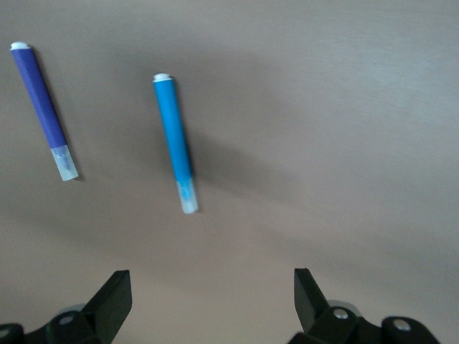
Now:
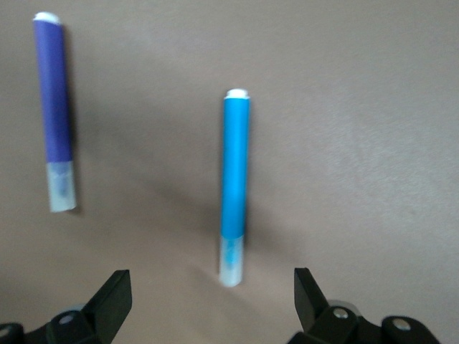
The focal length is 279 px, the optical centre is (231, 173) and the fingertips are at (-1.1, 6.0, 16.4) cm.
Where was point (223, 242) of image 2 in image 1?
[178, 184]
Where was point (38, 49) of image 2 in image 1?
[20, 70]
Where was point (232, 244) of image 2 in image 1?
[183, 185]
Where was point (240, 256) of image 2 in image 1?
[192, 189]
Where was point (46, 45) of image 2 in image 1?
[25, 65]
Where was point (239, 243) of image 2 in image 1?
[189, 181]
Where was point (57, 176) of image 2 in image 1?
[60, 157]
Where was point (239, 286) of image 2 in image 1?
[198, 212]
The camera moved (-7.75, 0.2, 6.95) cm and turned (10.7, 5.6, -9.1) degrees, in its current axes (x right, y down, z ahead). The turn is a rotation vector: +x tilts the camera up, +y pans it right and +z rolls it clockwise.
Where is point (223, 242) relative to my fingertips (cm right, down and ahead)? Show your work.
Same point in image 1: (178, 184)
Lens distortion: small
With the camera's turn undone = (178, 184) rotated by (-10.7, -5.6, 9.1) degrees = (142, 227)
Disparity in x = 142 − 223 = -81 px
Pixels from centre = 142 − 231 = -89 px
Depth = (focal length × move right − pixels from centre × move ahead) / disparity = (279 × (-7.75) − (-89) × 6.95) / (-81) = (-2162.25 − (-618.55)) / (-81) = -1543.7 / (-81) = 19.1 cm
Right of the camera = (x − centre x) × depth / focal length = (223 − 231) × 19.1 / 279 = -0.5 cm
Down from the camera = (y − centre y) × depth / focal length = (242 − 173) × 19.1 / 279 = 4.7 cm
From the fingertips = (right, down, depth) − fingertips = (-0.5, 4.7, 19.1) − (-1.1, 6.0, 16.4) = (0.6, -1.3, 2.7) cm
Between the fingers? no
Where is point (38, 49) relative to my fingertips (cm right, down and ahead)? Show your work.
Same point in image 1: (20, 70)
Lens distortion: small
With the camera's turn undone = (20, 70) rotated by (-10.7, -5.6, 9.1) degrees = (5, 86)
Disparity in y = 86 − 49 = 37 px
Pixels from centre = 86 − 173 = -87 px
Depth = (focal length × move down − pixels from centre × move ahead) / disparity = (279 × 0.2 − (-87) × 6.95) / 37 = (55.8 − (-604.65)) / 37 = 660.45 / 37 = 17.9 cm
Right of the camera ≈ -12.6 cm
Down from the camera ≈ -8.1 cm
From the fingertips = (right, down, depth) − fingertips = (-12.6, -8.1, 17.9) − (-1.1, 6.0, 16.4) = (-11.5, -14.1, 1.5) cm
Between the fingers? no
